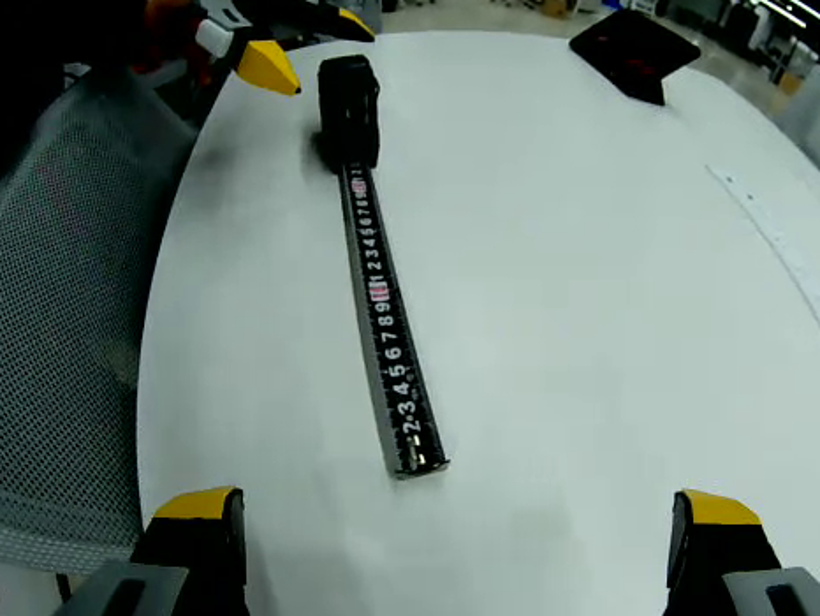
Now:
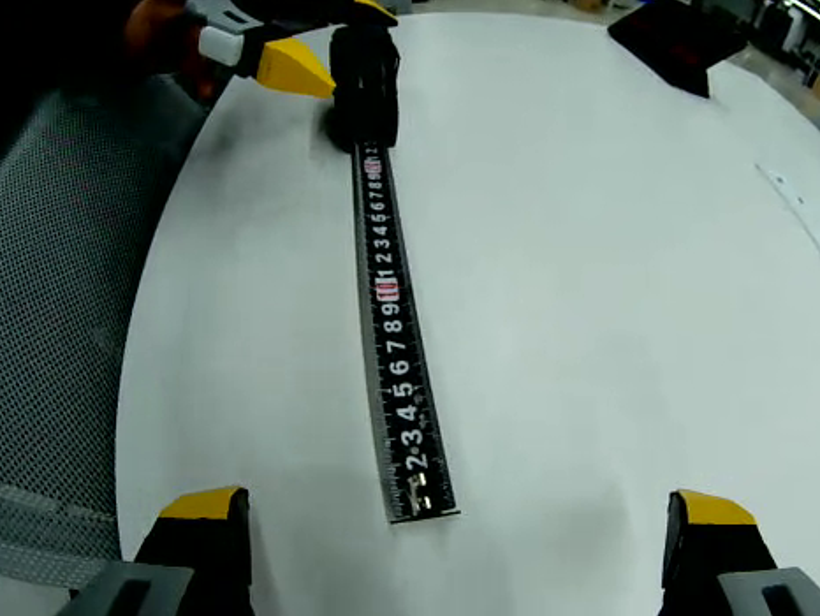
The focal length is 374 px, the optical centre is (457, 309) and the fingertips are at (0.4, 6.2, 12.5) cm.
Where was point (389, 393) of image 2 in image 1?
[387, 374]
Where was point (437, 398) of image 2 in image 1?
[427, 381]
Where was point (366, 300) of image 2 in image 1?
[362, 301]
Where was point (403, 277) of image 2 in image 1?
[392, 281]
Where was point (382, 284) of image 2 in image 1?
[375, 287]
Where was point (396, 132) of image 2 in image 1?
[378, 150]
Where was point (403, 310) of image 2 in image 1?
[394, 308]
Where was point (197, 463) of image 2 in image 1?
[201, 467]
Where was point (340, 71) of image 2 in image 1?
[329, 103]
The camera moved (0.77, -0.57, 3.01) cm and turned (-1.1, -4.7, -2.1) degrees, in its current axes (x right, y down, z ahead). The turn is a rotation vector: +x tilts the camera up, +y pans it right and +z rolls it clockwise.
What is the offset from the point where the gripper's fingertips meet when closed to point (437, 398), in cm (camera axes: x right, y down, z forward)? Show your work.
In image 1: (427, 381)
Lens distortion: small
Without the rotation = (427, 381) rotated by (1.1, 4.7, 2.1) degrees = (455, 373)
Disparity in y = 373 − 398 = -25 px
Pixels from centre = 373 − 309 = 64 px
Depth = (focal length × move down − pixels from centre × move ahead) / disparity = (374 × (-0.57) − 64 × 3.01) / (-25) = (-213.18 − 192.64) / (-25) = -405.82 / (-25) = 16.2 cm
Right of the camera = (x − centre x) × depth / focal length = (437 − 457) × 16.2 / 374 = -0.9 cm
Down from the camera = (y − centre y) × depth / focal length = (398 − 309) × 16.2 / 374 = 3.9 cm
Offset = (right, down, depth) − fingertips = (-0.9, 3.9, 16.2) − (0.4, 6.2, 12.5) = (-1.3, -2.3, 3.7) cm
Between the fingers? no
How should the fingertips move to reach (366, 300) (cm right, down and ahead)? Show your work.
In image 1: (362, 301)
Lens distortion: small
Without the rotation = (362, 301) rotated by (1.1, 4.7, 2.1) degrees = (394, 291)
Disparity in x = 394 − 366 = 28 px
Pixels from centre = 394 − 457 = -63 px
Depth = (focal length × move right − pixels from centre × move ahead) / disparity = (374 × 0.77 − (-63) × 3.01) / 28 = (287.98 − (-189.63)) / 28 = 477.61 / 28 = 17.1 cm
Right of the camera = (x − centre x) × depth / focal length = (366 − 457) × 17.1 / 374 = -4.2 cm
Down from the camera = (y − centre y) × depth / focal length = (300 − 309) × 17.1 / 374 = -0.4 cm
Offset = (right, down, depth) − fingertips = (-4.2, -0.4, 17.1) − (0.4, 6.2, 12.5) = (-4.6, -6.6, 4.6) cm
Between the fingers? no
